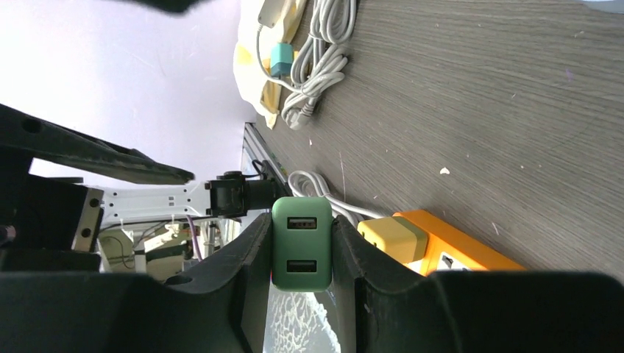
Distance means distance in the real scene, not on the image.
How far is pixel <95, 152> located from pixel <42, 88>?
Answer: 73.2 centimetres
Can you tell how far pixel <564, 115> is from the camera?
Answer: 19.7 centimetres
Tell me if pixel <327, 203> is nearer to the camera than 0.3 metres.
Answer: yes
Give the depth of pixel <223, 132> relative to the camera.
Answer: 90.1 centimetres
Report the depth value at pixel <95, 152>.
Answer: 16.4 centimetres
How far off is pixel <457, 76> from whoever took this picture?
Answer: 26.7 centimetres
